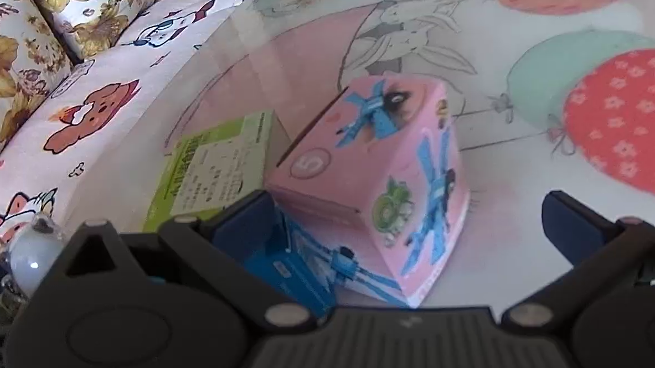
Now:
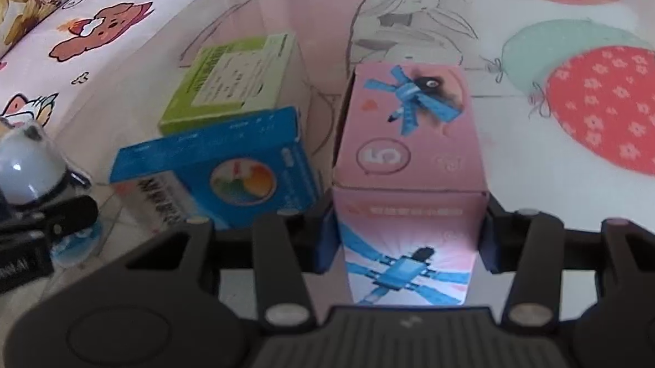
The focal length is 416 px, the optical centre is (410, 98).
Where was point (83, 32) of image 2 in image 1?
[75, 120]
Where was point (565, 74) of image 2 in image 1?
[581, 97]
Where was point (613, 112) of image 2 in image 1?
[643, 131]
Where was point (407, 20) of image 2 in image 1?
[397, 65]
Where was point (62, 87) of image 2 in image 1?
[60, 180]
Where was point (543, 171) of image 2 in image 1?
hidden
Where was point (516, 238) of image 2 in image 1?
on the gripper
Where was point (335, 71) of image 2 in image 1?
hidden
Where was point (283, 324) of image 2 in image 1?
on the gripper
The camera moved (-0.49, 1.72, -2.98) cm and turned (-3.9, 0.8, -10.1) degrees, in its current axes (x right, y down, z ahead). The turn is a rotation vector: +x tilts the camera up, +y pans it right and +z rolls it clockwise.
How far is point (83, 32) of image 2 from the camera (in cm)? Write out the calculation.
In image 1: (75, 120)
Lens distortion: too large to triangulate
Estimated depth ≈ 66.0 cm
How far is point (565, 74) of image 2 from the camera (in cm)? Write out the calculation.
In image 1: (581, 97)
Lens distortion: too large to triangulate
Estimated depth ≈ 26.2 cm
